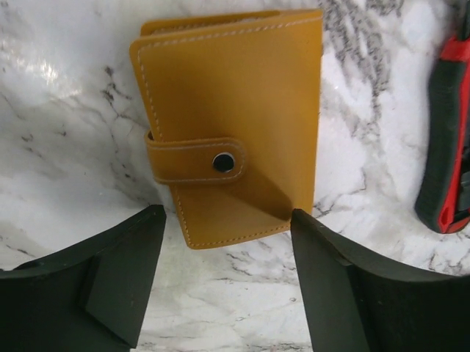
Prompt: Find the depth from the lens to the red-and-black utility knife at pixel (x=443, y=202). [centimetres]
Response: 18.3 centimetres.

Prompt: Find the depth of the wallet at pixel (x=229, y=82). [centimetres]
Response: 10.9 centimetres.

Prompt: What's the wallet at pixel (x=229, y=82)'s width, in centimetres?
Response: 7.5 centimetres.

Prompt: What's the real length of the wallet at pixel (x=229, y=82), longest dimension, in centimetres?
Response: 10.6 centimetres.

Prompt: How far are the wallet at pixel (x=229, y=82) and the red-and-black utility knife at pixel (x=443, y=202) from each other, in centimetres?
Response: 16.3 centimetres.

